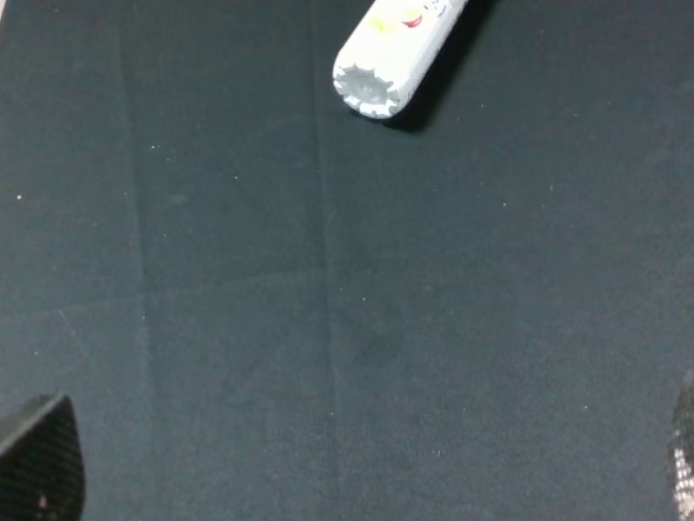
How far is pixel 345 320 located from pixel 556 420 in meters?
0.111

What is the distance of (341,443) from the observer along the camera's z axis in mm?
331

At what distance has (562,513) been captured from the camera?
12.31 inches

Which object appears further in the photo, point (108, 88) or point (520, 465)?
point (108, 88)

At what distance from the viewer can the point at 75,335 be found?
365mm

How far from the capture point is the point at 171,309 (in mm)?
369

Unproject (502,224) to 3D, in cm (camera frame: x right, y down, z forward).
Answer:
(8.4, -2.0, 38.6)

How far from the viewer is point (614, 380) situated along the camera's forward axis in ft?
1.118

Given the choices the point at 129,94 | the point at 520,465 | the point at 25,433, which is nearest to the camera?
the point at 25,433

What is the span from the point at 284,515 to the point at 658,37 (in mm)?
359

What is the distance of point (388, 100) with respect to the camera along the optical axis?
1.316 ft

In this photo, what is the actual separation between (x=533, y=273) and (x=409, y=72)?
0.129m

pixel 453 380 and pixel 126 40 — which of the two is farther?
pixel 126 40

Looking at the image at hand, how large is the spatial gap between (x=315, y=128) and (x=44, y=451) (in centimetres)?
33.5

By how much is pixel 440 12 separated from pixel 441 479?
25.8 cm

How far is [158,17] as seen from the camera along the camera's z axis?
47.8cm

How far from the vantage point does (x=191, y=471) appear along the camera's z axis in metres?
0.328

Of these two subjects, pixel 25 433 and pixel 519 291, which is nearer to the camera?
pixel 25 433

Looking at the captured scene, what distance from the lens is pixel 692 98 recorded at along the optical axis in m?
0.422

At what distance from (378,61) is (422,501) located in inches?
8.96

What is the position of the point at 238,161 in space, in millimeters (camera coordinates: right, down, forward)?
(-63, -57, 415)

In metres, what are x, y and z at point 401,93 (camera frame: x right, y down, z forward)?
(0.030, -0.092, 0.396)

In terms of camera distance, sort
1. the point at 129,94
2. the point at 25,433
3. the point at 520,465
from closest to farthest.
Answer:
the point at 25,433
the point at 520,465
the point at 129,94
